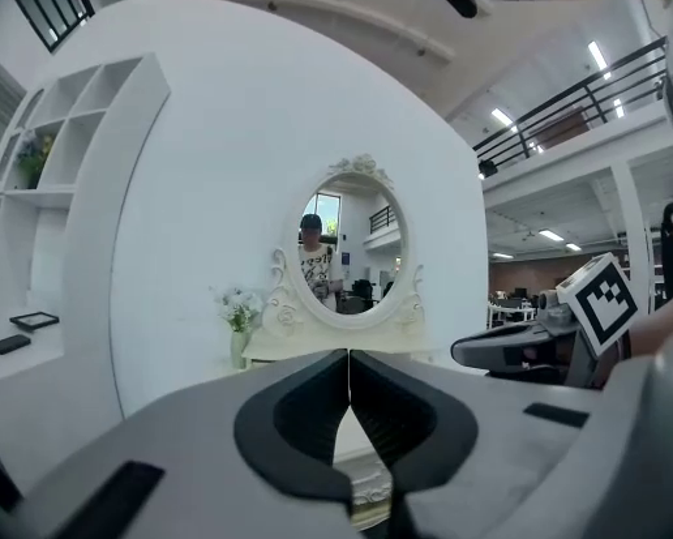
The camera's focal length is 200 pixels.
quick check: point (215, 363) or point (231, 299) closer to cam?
Looks like point (231, 299).
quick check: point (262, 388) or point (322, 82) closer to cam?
Looks like point (262, 388).
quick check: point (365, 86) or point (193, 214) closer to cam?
Looks like point (193, 214).
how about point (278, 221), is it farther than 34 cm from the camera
yes
